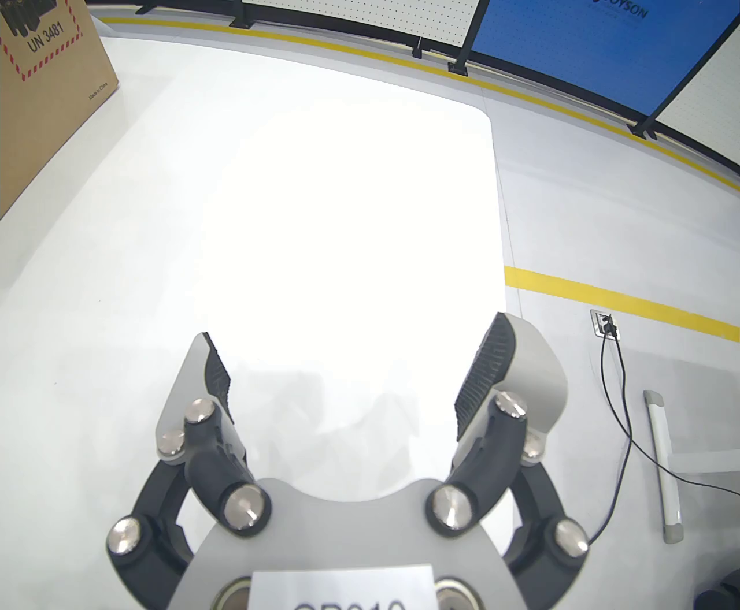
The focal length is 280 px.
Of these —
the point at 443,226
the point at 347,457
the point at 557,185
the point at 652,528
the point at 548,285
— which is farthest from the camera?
the point at 557,185

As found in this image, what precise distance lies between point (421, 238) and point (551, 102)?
8.204ft

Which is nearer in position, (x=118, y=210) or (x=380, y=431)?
(x=380, y=431)

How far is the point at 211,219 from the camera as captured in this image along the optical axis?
0.243 m

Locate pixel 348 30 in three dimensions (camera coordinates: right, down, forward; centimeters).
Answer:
(-7.2, -188.2, 176.9)

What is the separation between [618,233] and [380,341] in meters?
1.774

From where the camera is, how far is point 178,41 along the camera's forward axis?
5.072 feet

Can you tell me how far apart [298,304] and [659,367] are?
1420 mm

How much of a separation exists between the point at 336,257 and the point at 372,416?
0.130 m

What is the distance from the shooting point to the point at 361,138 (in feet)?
1.043

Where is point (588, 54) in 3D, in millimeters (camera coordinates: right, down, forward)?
(1520, -1679, 1619)

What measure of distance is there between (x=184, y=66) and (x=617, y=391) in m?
1.364

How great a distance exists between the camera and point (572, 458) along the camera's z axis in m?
0.756

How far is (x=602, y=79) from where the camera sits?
171.9cm

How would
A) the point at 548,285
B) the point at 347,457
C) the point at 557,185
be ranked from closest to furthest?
1. the point at 347,457
2. the point at 548,285
3. the point at 557,185

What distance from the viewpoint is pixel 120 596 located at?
133 millimetres

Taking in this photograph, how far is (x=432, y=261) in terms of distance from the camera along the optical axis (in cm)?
25.3

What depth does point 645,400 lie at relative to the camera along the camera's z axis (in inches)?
35.06

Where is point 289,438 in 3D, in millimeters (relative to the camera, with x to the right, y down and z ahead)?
(-44, 83, 178)

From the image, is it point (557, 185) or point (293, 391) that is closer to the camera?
point (293, 391)

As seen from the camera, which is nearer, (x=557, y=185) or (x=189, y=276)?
(x=189, y=276)

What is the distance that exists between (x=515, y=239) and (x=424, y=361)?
1.219m

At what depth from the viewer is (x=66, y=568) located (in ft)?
0.441
